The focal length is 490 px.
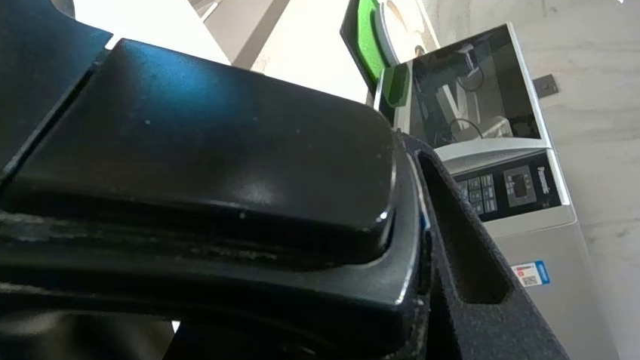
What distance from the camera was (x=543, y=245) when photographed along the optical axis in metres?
0.57

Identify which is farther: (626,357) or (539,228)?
(626,357)

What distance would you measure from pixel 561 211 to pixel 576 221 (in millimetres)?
21

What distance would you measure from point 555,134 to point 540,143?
60.7 centimetres

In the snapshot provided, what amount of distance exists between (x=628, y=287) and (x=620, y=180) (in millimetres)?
250

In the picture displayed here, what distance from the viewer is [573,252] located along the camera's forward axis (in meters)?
0.57

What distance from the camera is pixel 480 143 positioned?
2.127 ft

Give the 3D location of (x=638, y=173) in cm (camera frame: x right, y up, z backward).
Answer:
(63.1, 1.4, -97.3)

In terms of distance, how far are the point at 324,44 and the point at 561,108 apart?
2.286 feet

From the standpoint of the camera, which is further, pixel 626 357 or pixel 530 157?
pixel 626 357

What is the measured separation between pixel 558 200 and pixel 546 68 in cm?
95.6

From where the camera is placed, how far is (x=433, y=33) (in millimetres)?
1657

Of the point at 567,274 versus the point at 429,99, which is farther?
the point at 429,99

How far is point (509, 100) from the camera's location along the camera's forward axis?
0.71 metres

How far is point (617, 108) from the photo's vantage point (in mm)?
1124

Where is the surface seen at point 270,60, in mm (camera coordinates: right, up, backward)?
(-65, 159, -647)

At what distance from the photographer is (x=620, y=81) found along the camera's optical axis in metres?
1.19

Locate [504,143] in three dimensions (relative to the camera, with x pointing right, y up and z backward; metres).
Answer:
(0.237, 0.047, -0.631)

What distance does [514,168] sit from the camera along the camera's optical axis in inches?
23.89

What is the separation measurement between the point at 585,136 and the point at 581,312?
60.2 centimetres

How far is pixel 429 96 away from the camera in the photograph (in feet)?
2.81
